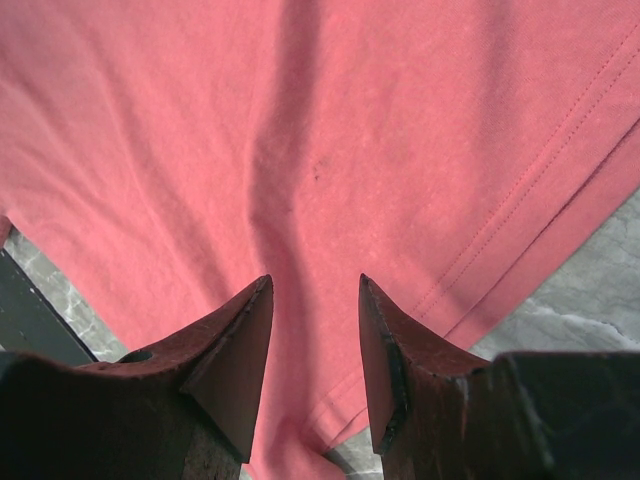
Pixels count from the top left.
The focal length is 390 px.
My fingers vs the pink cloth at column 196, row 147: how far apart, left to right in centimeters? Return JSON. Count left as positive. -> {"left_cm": 7.7}
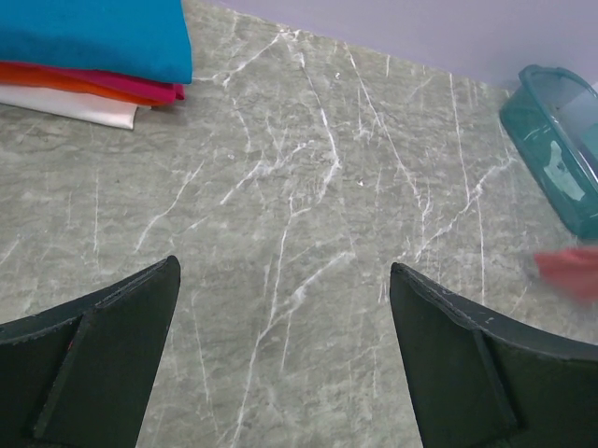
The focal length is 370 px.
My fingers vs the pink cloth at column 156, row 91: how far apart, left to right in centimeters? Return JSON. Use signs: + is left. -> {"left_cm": 14.5}
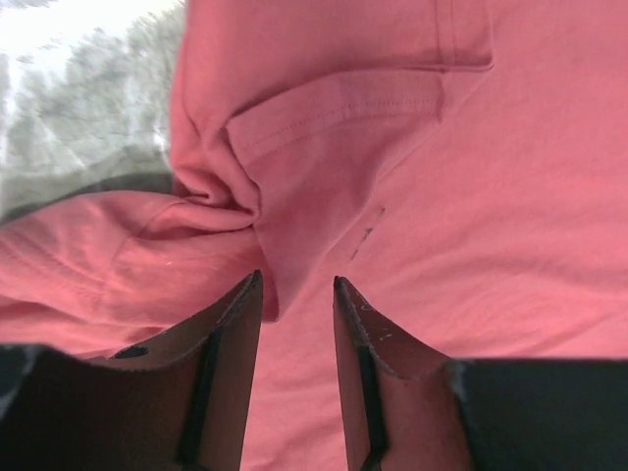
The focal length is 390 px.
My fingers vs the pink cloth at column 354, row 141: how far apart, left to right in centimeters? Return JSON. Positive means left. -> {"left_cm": -2.4}
